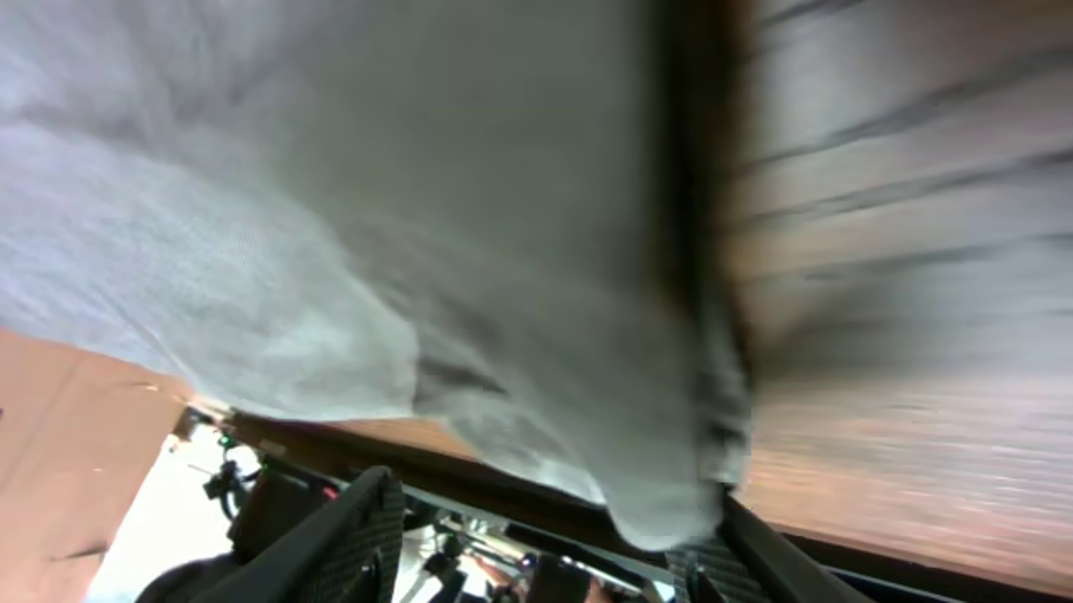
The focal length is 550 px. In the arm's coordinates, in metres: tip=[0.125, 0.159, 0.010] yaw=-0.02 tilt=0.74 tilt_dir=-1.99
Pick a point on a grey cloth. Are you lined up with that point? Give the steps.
Grey cloth: pixel (329, 195)
Where the gripper would land if it went straight down: (571, 380)
Gap right in the picture ≈ -0.037 m
Gap up in the picture ≈ 0.041 m
Picture right, in the arm's axes = (cos(yaw), sin(yaw)) = (cos(-0.02), sin(-0.02)) = (1.000, -0.020)
Picture up, in the arm's axes = (-sin(yaw), cos(yaw)) = (0.020, 1.000)
Move = gap right × picture right + gap up × picture up = -0.037 × (1.000, -0.020) + 0.041 × (0.020, 1.000) = (-0.036, 0.042) m
Goal = tip + move = (0.125, 0.159) + (-0.036, 0.042) = (0.089, 0.201) m
Length of the move = √((-0.036)² + 0.042²) = 0.055 m
Lined up (within 0.02 m)? 0.055 ≥ 0.02, so no
